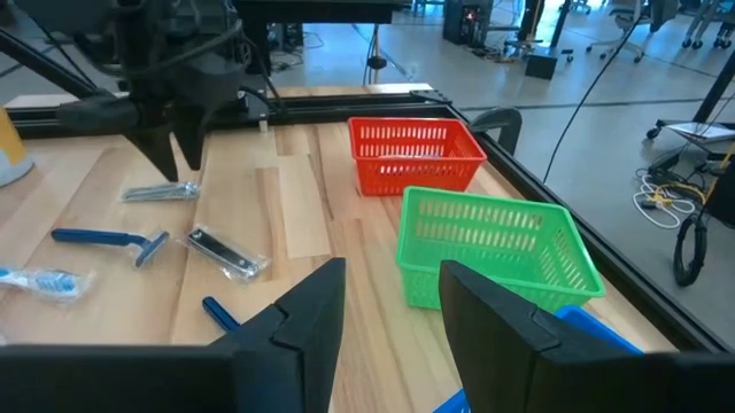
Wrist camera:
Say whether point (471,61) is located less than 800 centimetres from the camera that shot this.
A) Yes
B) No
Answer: A) Yes
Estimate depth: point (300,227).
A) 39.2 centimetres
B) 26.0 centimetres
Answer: A) 39.2 centimetres
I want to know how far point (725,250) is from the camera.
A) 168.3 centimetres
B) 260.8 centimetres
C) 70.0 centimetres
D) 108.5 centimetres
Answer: A) 168.3 centimetres
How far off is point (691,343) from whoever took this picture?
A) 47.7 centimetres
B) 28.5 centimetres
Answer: B) 28.5 centimetres
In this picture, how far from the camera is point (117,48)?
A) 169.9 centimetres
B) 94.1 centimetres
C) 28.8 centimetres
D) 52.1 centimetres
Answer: C) 28.8 centimetres
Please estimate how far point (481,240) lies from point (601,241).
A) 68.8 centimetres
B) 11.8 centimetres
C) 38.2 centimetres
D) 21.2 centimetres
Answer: B) 11.8 centimetres
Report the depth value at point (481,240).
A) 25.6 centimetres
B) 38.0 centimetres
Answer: B) 38.0 centimetres
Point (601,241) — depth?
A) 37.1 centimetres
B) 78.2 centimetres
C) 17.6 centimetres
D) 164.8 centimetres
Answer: A) 37.1 centimetres
